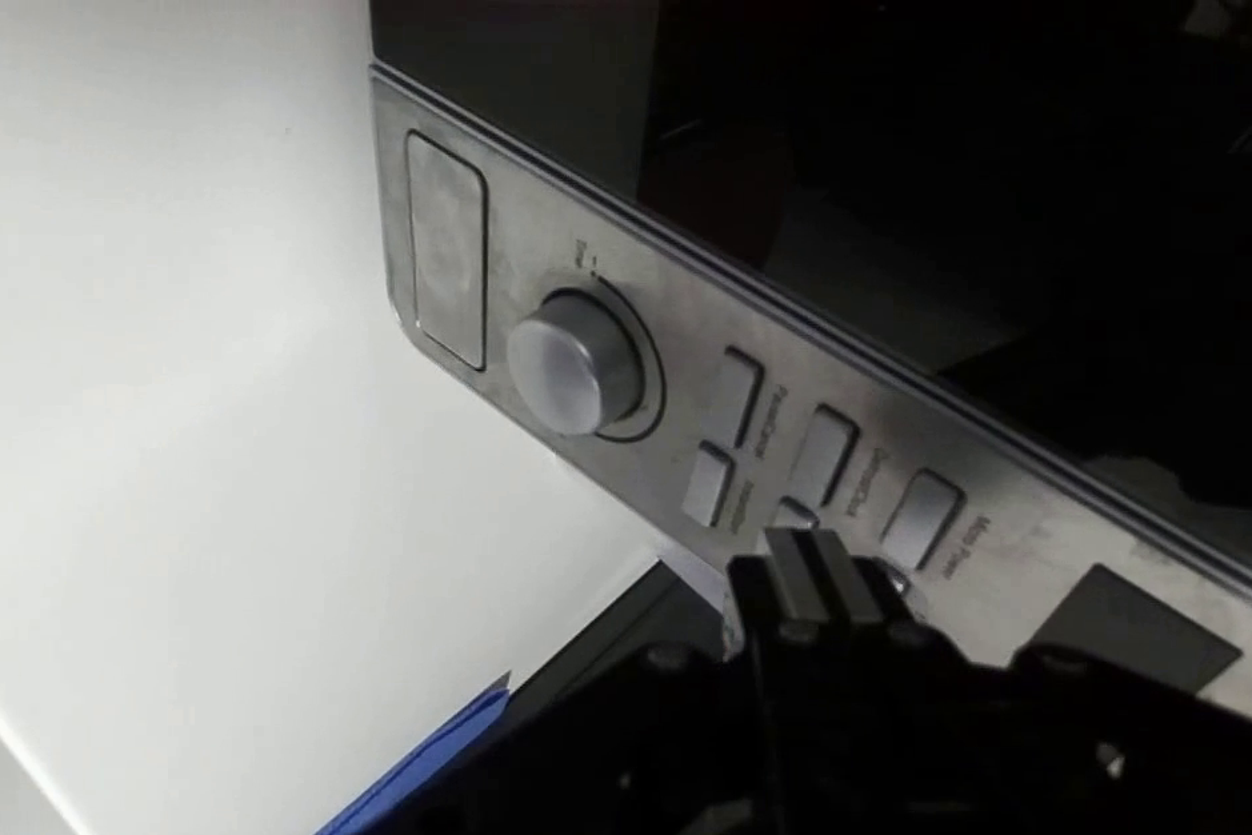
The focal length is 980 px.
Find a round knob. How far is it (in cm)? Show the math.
Pixel: (574, 367)
Edges: (532, 314), (618, 419)
Apparent span = √((618 - 532)² + (419 - 314)²) = 136 px
True span ≈ 3.0 cm
Depth = focal length · true span / apparent span = 980 · 3.0 / 136 = 21.6 cm
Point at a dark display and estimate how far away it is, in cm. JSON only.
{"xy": [1138, 627], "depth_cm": 16.3}
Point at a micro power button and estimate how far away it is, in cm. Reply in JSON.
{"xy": [922, 520], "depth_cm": 18.2}
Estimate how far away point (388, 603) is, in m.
0.411
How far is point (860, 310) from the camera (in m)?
0.169
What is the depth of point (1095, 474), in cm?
15.5
